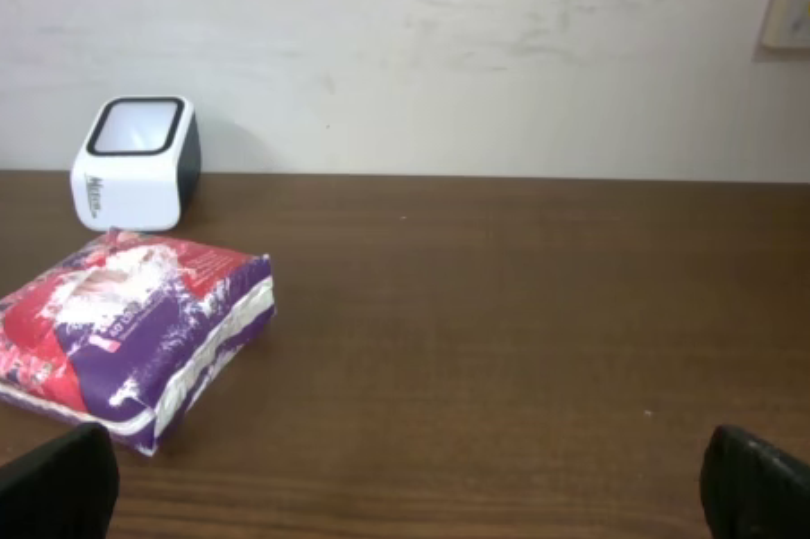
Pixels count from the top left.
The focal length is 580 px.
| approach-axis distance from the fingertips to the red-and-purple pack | 16.8cm |
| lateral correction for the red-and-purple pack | 15.0cm left |
